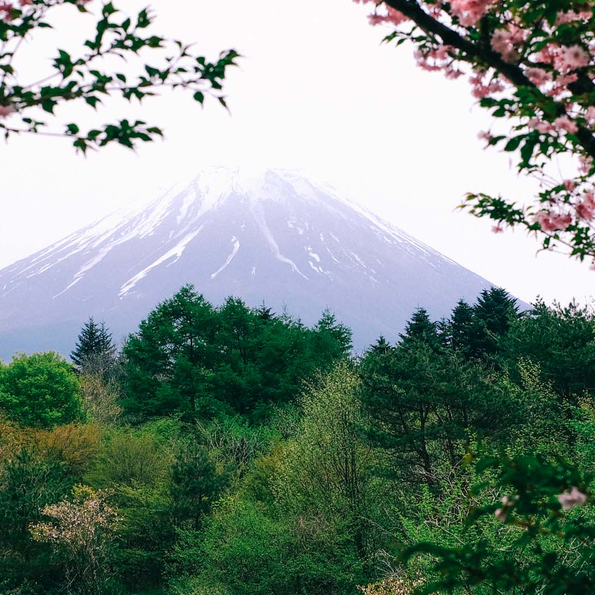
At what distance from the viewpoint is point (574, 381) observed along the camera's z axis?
24.3m

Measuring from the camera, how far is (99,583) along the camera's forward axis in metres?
18.5

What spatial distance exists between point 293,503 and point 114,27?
16.4 meters

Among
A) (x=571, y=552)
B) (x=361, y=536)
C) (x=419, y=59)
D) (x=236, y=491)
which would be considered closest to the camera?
(x=419, y=59)

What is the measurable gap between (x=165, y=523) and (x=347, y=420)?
7384 millimetres

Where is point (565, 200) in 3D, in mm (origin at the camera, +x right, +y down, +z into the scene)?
(1727, -638, 3986)

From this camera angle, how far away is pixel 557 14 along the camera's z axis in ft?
9.23

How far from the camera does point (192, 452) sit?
2056cm

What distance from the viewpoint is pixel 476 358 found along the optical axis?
3723 cm

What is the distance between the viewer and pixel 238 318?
119ft

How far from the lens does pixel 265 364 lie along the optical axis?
3510cm

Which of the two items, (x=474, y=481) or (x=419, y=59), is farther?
(x=474, y=481)

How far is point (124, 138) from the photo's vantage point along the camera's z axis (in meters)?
2.56

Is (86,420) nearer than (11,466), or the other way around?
(11,466)

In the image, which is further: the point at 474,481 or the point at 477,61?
the point at 474,481

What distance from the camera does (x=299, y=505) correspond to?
17.2m

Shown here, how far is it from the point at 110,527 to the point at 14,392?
32.6ft

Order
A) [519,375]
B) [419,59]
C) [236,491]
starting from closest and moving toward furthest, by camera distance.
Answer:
[419,59] < [236,491] < [519,375]

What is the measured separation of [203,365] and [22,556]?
17.7 meters

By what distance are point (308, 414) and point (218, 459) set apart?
4352mm

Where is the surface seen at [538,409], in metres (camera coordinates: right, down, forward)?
(7.70, 3.56, 20.18)

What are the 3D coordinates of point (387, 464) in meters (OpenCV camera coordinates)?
(2.62, 4.93, 18.42)

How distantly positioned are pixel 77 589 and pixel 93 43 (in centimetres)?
2000
